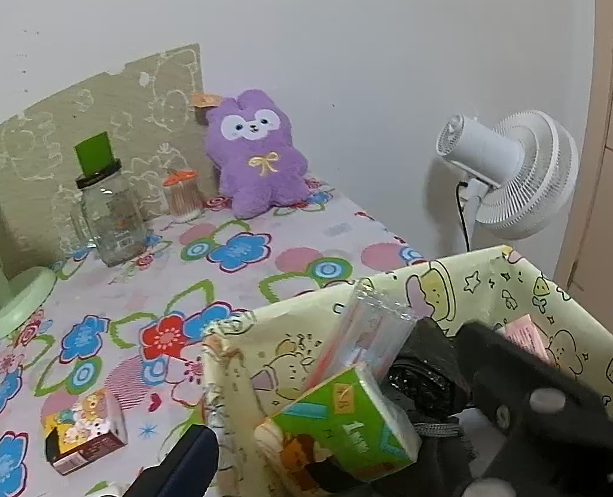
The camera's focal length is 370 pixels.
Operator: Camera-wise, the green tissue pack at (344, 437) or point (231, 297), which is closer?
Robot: green tissue pack at (344, 437)
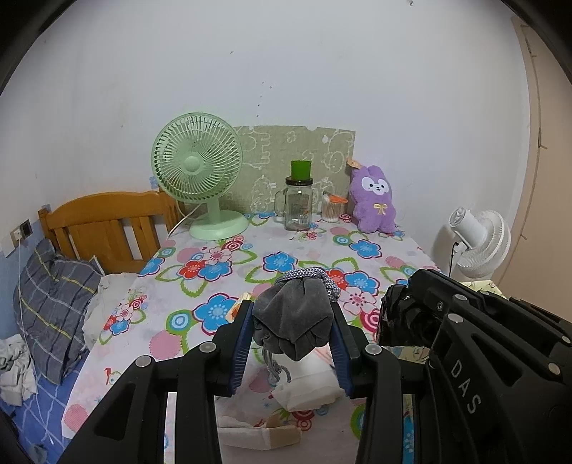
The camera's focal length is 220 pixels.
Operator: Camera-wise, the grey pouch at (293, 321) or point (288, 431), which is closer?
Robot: grey pouch at (293, 321)
